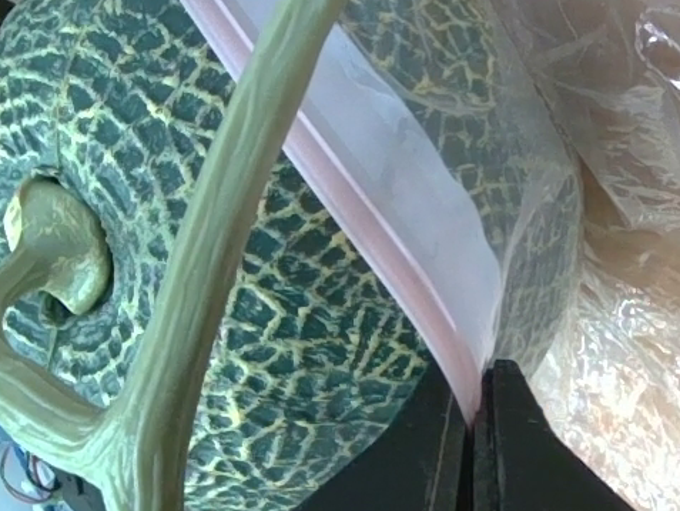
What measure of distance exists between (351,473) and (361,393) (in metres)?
0.045

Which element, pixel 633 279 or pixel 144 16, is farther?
pixel 633 279

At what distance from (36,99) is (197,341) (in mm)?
52

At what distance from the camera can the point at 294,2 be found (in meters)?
0.131

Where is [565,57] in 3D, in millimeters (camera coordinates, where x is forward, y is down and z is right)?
(196, -43, 49)

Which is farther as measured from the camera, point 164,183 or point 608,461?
point 608,461

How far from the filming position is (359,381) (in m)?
0.141

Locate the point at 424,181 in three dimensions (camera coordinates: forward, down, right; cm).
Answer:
(13.6, -1.1, 1.3)

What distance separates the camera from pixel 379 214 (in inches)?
4.94

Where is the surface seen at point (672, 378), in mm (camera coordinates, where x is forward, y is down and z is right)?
(206, 29, 78)

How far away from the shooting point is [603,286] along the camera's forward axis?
0.696 ft

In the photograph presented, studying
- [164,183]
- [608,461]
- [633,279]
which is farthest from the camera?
[608,461]

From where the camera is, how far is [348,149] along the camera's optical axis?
128mm

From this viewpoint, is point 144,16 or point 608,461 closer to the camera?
point 144,16

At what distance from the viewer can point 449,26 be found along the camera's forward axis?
0.534 feet

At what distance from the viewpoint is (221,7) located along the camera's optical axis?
0.133m

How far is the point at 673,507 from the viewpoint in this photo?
0.219 meters

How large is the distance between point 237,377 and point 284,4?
0.179 feet

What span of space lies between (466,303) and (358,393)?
0.080ft

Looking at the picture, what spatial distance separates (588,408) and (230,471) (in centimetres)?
11.6

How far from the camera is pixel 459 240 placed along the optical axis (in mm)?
135

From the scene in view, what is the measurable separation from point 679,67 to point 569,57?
0.088 ft

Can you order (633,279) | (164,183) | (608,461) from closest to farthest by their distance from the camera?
(164,183) < (633,279) < (608,461)
